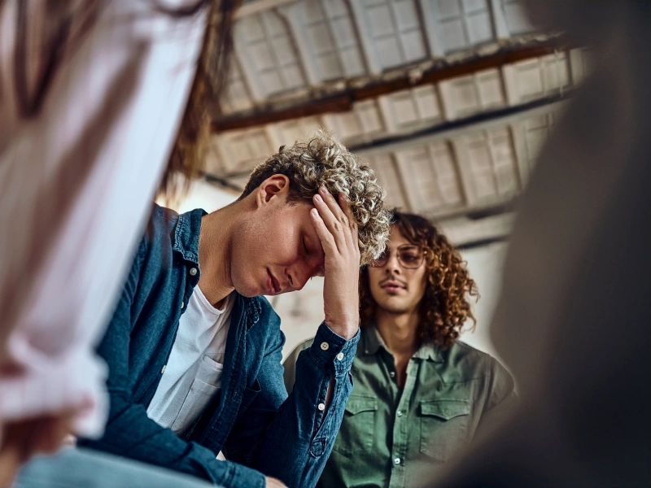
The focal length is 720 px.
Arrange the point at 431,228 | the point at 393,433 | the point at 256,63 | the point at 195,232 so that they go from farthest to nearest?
1. the point at 256,63
2. the point at 431,228
3. the point at 393,433
4. the point at 195,232

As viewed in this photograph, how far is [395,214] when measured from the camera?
7.01 ft

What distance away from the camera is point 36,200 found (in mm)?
602

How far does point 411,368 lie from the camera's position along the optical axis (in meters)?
1.95

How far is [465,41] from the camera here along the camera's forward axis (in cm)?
258

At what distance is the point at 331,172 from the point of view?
139 cm

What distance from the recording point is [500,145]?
8.73 feet

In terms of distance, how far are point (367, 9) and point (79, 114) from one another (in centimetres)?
210

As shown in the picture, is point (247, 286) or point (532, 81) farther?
point (532, 81)

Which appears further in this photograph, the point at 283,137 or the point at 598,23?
the point at 283,137

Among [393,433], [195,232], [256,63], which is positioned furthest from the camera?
[256,63]

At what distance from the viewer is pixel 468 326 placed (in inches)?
84.0

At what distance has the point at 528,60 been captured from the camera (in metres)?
2.54

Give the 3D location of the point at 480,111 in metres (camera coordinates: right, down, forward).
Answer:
(0.57, -0.49, 2.66)

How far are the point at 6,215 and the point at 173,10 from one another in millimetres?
234

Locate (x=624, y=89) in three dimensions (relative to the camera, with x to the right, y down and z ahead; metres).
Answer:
(0.74, -0.38, 1.78)

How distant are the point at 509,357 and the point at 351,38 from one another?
1.30m

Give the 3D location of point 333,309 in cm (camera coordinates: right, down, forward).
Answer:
(1, 12, 135)

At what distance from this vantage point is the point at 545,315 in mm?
1820

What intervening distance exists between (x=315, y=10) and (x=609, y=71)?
109cm

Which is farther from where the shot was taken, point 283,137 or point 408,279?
point 283,137

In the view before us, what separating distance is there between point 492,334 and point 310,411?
100 cm

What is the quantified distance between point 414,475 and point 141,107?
1.45 m
